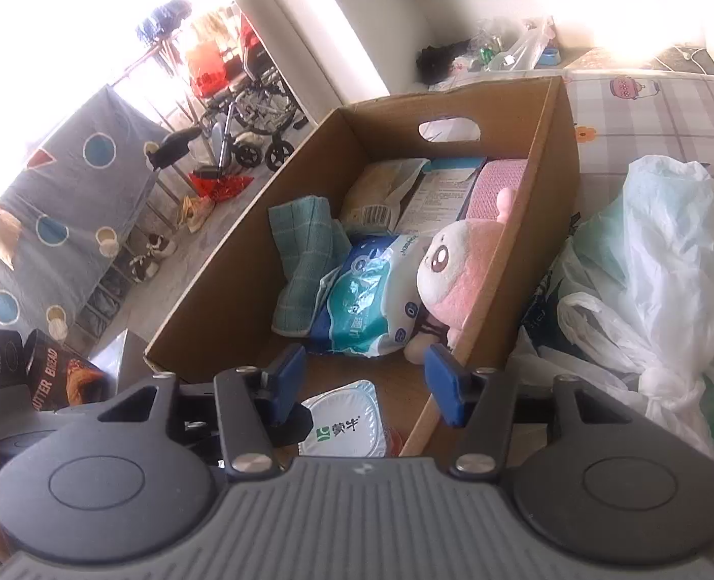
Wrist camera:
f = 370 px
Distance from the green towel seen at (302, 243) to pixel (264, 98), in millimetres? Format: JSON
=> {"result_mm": 1658}
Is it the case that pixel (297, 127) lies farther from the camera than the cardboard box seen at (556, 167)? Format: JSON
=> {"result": true}
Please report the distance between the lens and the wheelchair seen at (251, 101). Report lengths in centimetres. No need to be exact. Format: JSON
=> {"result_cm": 166}
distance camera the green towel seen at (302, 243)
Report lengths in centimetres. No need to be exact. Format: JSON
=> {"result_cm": 40}
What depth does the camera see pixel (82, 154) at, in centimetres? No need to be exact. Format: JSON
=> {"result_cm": 170}
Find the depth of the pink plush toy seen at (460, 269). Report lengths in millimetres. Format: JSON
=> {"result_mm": 262}
